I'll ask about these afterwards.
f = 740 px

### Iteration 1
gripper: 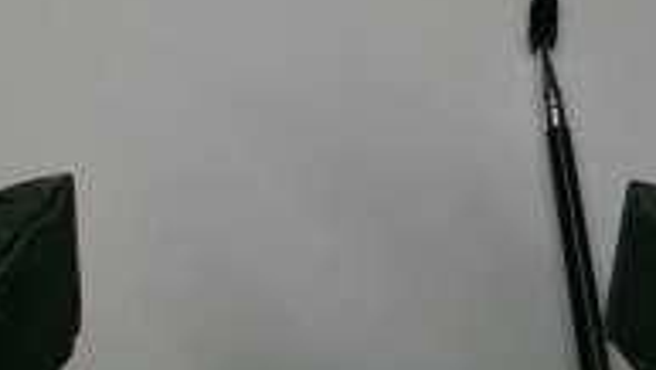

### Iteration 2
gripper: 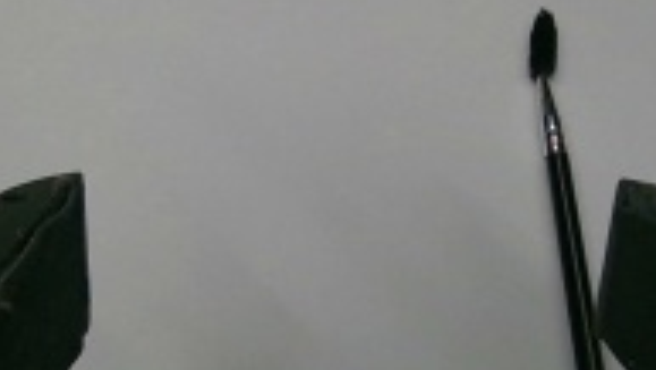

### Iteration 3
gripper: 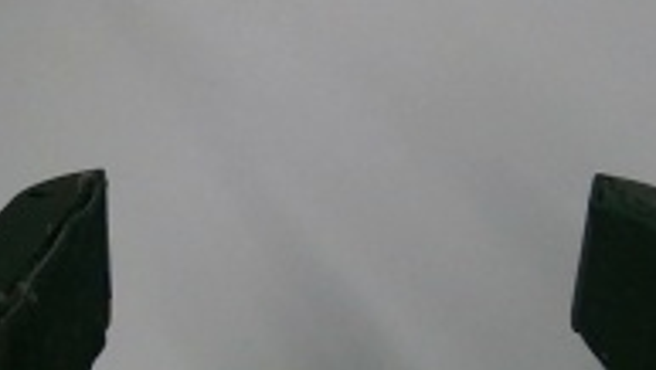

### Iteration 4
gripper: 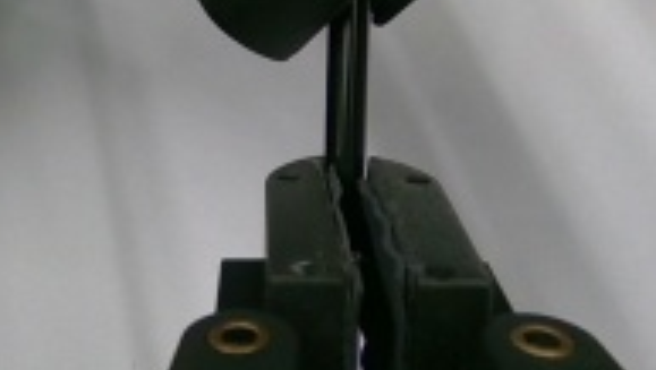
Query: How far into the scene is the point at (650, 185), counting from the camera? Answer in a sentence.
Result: Looking through the camera, the point at (650, 185) is about 23.2 centimeters away.
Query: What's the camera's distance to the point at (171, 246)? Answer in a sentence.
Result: The point at (171, 246) appears at a camera distance of 22.3 centimeters.
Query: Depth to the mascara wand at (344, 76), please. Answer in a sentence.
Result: The estimated depth of the mascara wand at (344, 76) from the camera is 9.7 centimeters.
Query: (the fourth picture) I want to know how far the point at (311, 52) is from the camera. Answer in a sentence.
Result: Along the camera's viewing axis, the point at (311, 52) is 26.0 centimeters out.
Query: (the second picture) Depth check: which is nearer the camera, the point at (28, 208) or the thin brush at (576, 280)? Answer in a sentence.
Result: Between the thin brush at (576, 280) and the point at (28, 208), the nearer to the camera turns out to be the point at (28, 208).
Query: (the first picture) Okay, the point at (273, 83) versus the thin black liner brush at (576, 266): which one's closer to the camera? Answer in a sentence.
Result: Out of the point at (273, 83) and the thin black liner brush at (576, 266), closest to the camera is the thin black liner brush at (576, 266).
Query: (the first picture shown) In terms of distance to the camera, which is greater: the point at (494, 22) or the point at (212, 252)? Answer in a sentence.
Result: Comparing the point at (494, 22) with the point at (212, 252), the object at greater depth is the point at (494, 22).
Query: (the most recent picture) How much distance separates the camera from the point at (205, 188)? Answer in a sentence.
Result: The distance between the camera and the point at (205, 188) comes out to 23.3 centimeters.
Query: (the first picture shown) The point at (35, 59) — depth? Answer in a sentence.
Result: The z-distance from the camera to the point at (35, 59) is 21.5 centimeters.
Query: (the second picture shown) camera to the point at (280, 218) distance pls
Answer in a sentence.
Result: From where the picture was taken, the point at (280, 218) is about 19.0 centimeters away.
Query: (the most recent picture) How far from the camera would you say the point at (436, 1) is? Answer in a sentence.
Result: The distance between the camera and the point at (436, 1) comes out to 27.1 centimeters.
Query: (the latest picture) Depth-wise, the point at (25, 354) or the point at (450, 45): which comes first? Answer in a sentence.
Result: Of the point at (450, 45) and the point at (25, 354), the one nearer the lens is the point at (25, 354).
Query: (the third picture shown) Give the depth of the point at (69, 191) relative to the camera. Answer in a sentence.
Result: From where the picture was taken, the point at (69, 191) is about 9.1 centimeters away.
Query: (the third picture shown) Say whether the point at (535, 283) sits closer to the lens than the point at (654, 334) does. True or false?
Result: False.
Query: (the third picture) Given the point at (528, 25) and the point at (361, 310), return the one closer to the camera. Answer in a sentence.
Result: Between the point at (528, 25) and the point at (361, 310), the one more in the foreground is the point at (361, 310).
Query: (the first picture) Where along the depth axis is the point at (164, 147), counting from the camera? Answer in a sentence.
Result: The camera is separated from the point at (164, 147) by 19.3 centimeters.
